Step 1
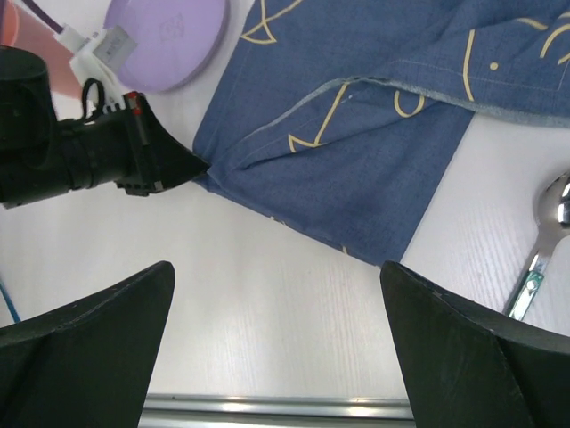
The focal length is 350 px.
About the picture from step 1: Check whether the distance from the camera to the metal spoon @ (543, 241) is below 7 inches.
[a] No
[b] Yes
a

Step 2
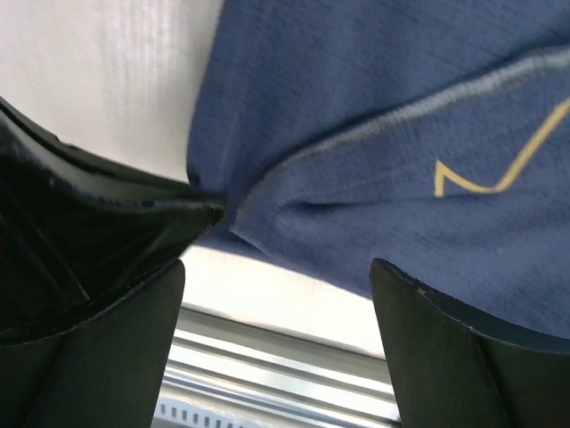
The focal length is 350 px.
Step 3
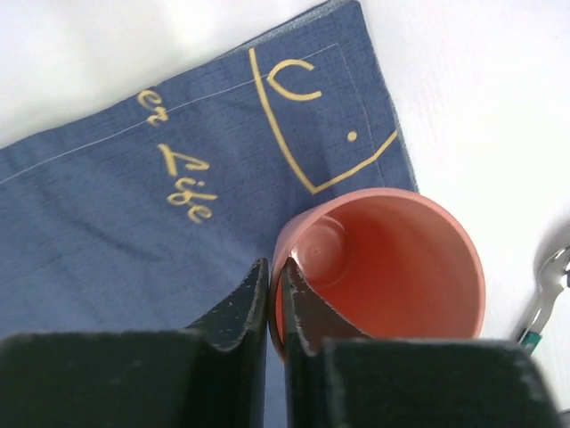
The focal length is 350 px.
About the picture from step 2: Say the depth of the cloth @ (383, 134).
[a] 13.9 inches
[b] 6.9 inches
b

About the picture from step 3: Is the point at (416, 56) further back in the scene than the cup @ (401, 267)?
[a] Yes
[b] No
a

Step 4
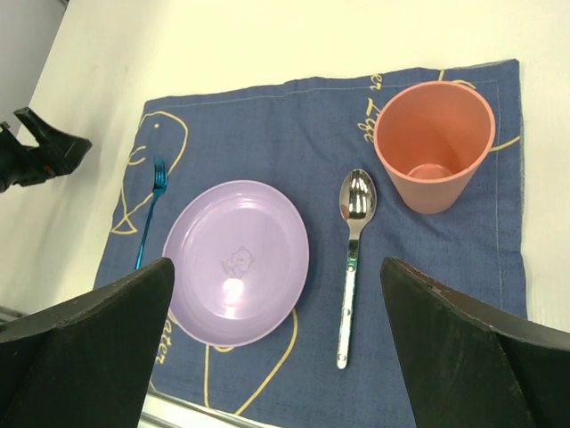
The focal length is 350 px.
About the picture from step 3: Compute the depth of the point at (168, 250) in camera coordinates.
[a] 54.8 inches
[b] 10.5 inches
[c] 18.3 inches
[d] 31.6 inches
b

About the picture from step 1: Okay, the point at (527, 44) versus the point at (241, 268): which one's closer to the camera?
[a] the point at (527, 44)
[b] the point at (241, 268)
a

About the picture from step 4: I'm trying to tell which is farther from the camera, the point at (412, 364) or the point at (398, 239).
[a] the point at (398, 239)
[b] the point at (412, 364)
a

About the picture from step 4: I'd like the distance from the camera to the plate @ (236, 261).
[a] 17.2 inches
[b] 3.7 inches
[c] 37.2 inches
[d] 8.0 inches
a

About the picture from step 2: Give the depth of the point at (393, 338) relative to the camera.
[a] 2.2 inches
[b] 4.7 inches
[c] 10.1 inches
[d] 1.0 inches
b

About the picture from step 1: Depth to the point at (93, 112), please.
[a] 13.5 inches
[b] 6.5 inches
a

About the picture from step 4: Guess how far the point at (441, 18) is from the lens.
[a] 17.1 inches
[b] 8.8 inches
a

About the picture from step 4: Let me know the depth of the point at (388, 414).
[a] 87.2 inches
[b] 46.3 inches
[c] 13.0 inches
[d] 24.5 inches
c

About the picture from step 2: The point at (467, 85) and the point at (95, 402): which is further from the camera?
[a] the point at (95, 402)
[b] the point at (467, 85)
b

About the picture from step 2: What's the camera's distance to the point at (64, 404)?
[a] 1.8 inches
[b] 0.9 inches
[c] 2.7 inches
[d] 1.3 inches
c

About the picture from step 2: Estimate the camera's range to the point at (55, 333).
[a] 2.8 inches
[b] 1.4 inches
a

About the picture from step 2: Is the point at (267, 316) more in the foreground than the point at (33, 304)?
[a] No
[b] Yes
a

